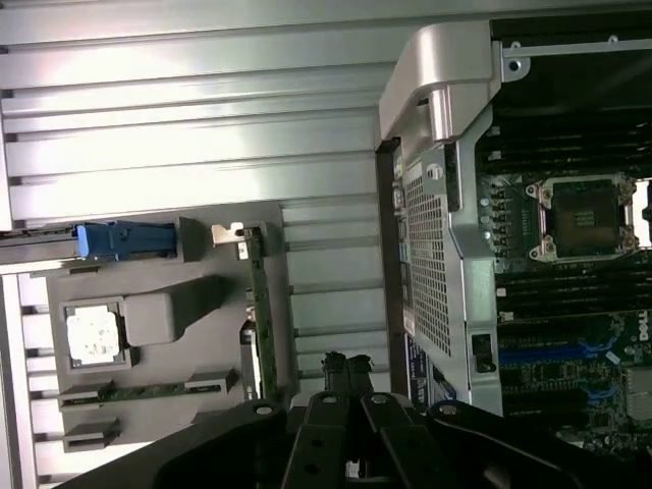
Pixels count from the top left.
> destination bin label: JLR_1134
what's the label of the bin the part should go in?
It should go in the bin labelled JLR_1134.
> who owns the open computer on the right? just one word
Unknown
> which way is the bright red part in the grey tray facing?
There's no bright red part in the grey tray; the brightly coloured one there is blue.
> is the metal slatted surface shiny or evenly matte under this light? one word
Shiny
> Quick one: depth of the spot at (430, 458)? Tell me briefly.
7.7cm or so.
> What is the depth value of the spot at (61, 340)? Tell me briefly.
35.9cm or so.
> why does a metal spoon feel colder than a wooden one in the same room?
Metal conducts heat away from your hand faster than wood does.
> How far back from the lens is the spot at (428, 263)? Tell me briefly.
Around 26.4cm.
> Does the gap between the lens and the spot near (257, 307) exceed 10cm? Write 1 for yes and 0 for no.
1
